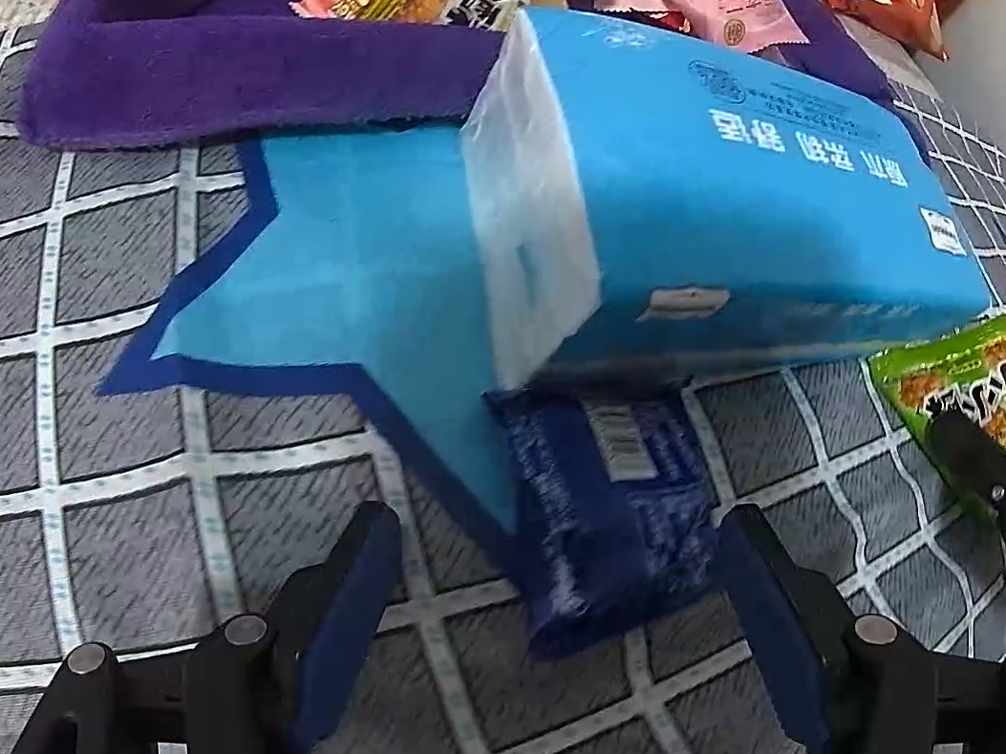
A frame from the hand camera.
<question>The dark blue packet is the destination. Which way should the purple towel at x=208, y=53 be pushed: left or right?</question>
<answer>right</answer>
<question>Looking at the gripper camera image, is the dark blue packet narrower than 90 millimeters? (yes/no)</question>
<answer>yes</answer>
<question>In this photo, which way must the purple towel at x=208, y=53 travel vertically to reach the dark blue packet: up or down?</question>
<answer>down</answer>
